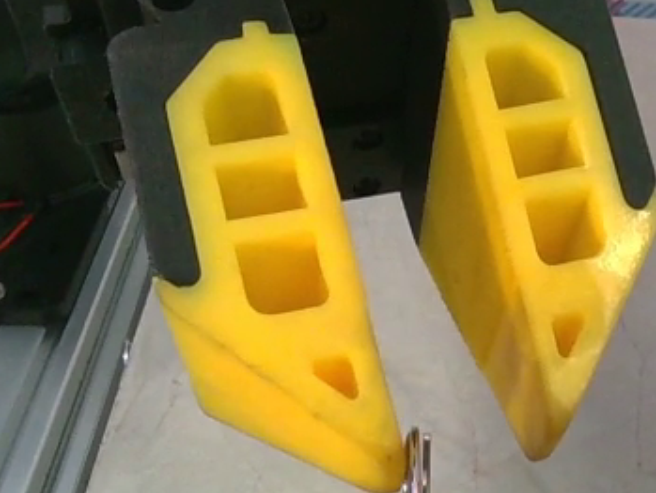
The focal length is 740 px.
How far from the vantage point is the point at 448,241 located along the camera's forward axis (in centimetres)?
13.0

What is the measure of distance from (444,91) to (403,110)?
0.031 meters

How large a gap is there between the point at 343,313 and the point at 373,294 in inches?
10.54

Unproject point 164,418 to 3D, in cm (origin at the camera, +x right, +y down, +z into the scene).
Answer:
(-6.7, 7.1, 31.1)

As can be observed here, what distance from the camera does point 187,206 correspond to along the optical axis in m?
0.097

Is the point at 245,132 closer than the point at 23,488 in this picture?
Yes

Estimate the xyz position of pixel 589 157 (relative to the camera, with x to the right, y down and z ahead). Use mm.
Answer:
(38, -13, 104)

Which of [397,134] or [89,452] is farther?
[89,452]

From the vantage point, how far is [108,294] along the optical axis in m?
0.365

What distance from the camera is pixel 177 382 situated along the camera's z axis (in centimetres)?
32.4

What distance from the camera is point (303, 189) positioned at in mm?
100

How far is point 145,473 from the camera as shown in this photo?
0.293 m

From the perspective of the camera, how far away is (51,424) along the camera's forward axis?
0.312 meters

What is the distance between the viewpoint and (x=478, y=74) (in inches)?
4.24

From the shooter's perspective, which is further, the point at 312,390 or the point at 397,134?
the point at 397,134

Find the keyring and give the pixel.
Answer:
(416, 460)

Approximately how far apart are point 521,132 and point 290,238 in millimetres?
37

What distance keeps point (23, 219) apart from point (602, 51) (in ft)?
1.096
